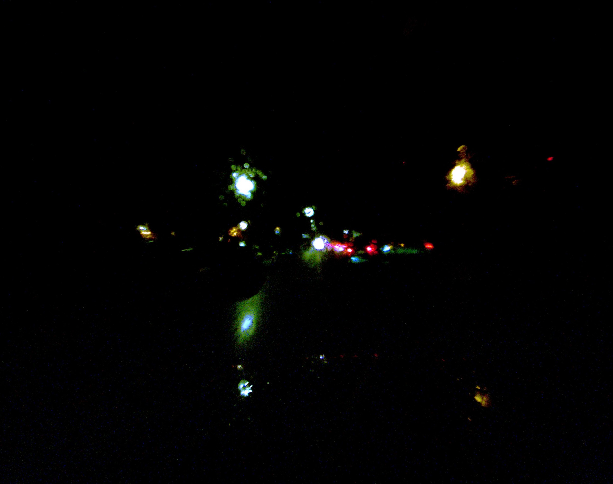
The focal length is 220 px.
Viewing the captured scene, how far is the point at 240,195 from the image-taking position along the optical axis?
192 feet

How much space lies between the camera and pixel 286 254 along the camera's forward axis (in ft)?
79.8

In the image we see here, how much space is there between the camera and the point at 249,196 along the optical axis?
5900 cm

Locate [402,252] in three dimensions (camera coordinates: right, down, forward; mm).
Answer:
(9818, 845, 22227)

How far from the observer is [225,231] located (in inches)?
2261

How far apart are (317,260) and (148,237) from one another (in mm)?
60187

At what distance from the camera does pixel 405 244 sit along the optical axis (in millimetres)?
23387

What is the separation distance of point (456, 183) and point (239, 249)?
30874mm

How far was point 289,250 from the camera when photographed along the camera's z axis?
2439 cm

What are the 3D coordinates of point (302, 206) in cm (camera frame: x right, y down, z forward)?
(-144, -1000, 5659)

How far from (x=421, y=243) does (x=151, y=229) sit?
215 ft

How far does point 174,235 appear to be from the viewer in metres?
58.9

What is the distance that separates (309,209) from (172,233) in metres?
38.0

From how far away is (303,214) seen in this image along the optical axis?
54764mm

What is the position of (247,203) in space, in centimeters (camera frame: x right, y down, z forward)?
(-1592, -1072, 5656)

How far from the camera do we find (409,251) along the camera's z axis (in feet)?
72.3
